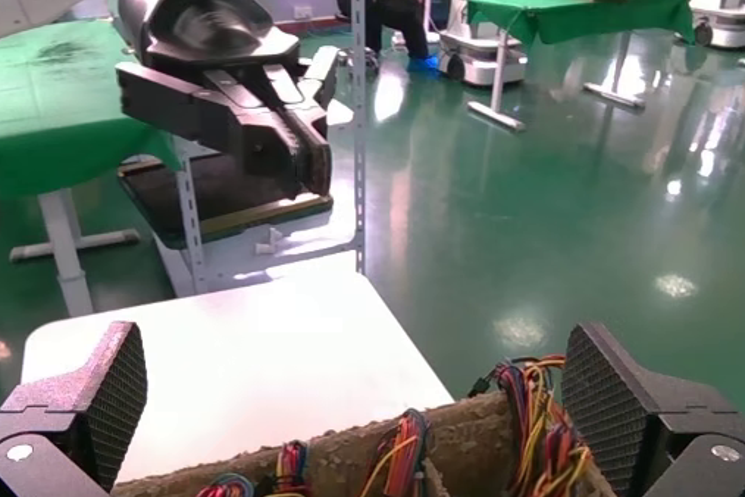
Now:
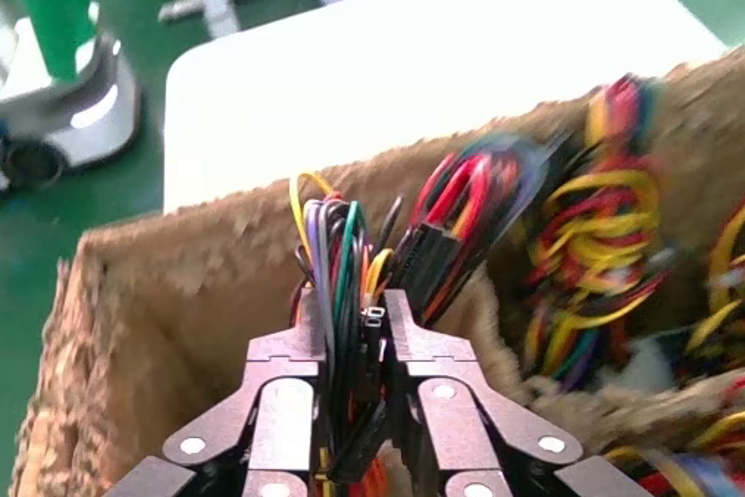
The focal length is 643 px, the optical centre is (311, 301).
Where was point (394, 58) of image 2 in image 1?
[211, 348]
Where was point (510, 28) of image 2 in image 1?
[295, 334]
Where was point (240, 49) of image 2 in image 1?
[89, 327]
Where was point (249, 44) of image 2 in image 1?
[97, 324]
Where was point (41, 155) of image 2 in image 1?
out of view
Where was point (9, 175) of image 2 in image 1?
out of view
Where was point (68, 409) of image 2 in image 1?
out of view
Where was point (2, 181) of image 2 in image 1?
out of view
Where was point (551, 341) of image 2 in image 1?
out of view
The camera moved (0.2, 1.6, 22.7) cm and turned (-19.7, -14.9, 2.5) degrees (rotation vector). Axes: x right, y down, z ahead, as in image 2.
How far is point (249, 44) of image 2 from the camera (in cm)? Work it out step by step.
In image 1: (97, 324)
Lens distortion: small
Without the rotation = (97, 324) rotated by (19.7, 14.9, -2.5) degrees = (264, 106)
Shift in y = 106 - 44 = 62 px
Pixels from centre = 106 - 301 = -195 px
Depth = (focal length · move down - pixels from centre · move ahead) / shift = (643 · 1.6 - (-195) · 22.7) / 62 = (1028.8 - (-4426.5)) / 62 = 5455.3 / 62 = 88.0 cm
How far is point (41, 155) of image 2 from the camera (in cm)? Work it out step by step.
In image 1: out of view, so can't triangulate
Estimated depth ≈ 187.4 cm
